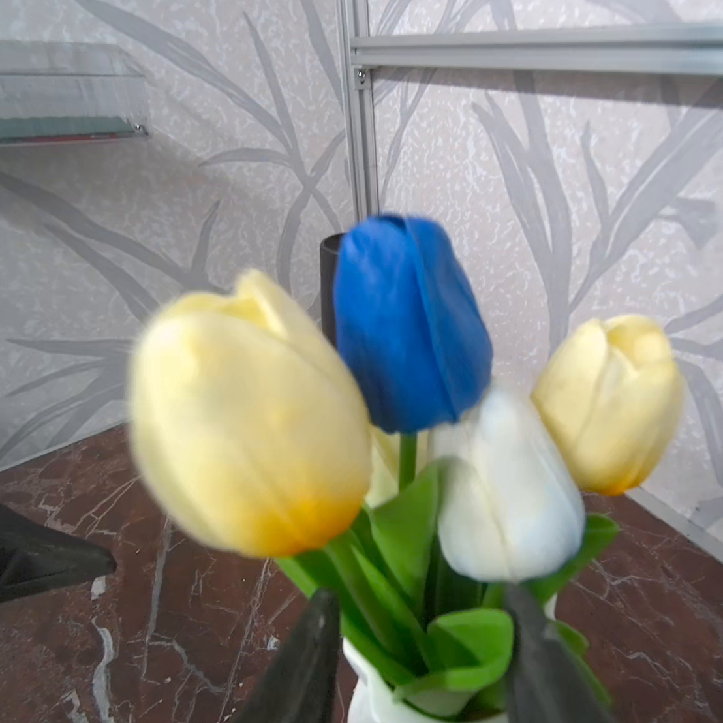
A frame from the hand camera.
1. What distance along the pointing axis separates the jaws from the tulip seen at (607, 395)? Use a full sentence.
In the gripper's forward direction, the gap from the tips to the tulip seen at (607, 395) measures 2.3 cm.
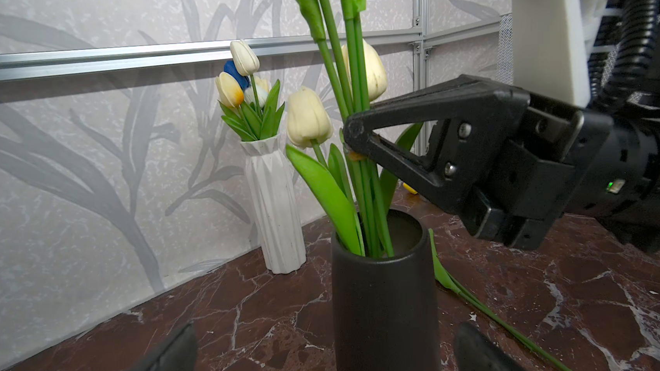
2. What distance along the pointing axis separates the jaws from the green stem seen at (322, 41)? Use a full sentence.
In the gripper's forward direction, the gap from the tips to the green stem seen at (322, 41) measures 9.8 cm.
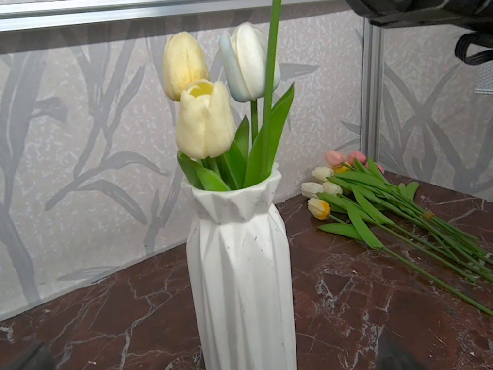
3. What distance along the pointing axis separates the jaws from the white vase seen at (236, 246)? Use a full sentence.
In the gripper's forward direction, the gap from the tips to the white vase seen at (236, 246) measures 11.4 cm.
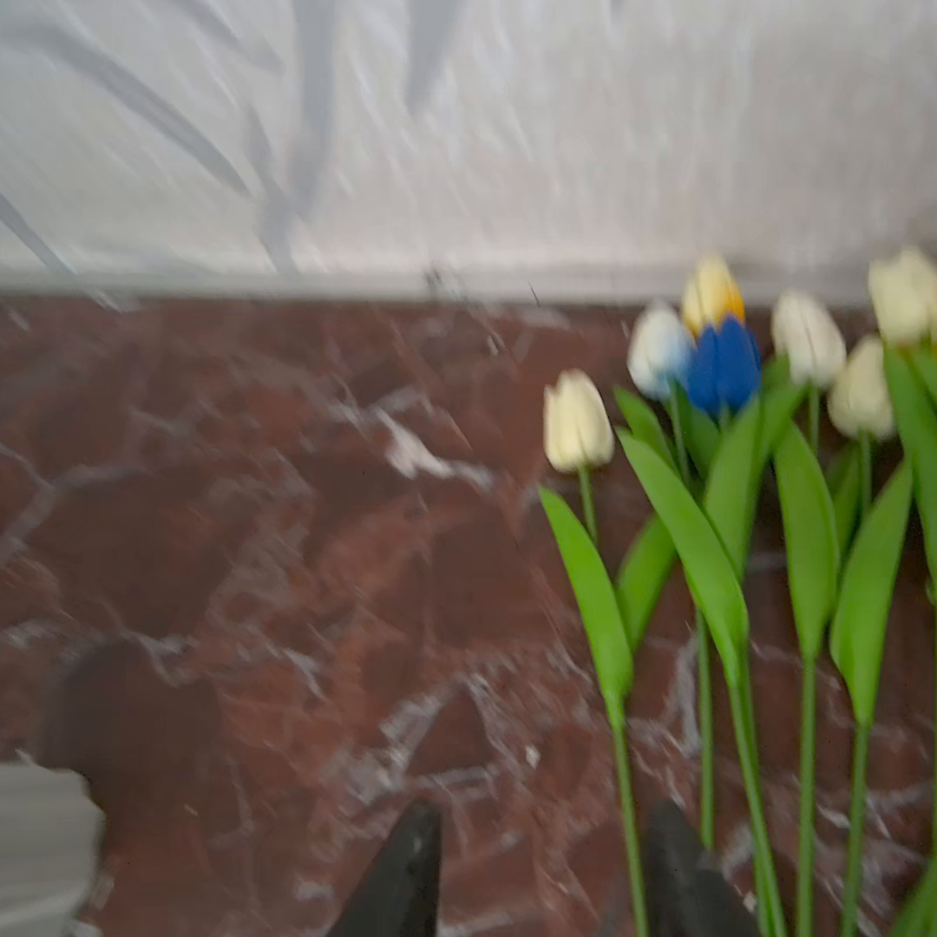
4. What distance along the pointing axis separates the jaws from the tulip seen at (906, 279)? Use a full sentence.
In the gripper's forward direction, the gap from the tips to the tulip seen at (906, 279) measures 22.3 cm.
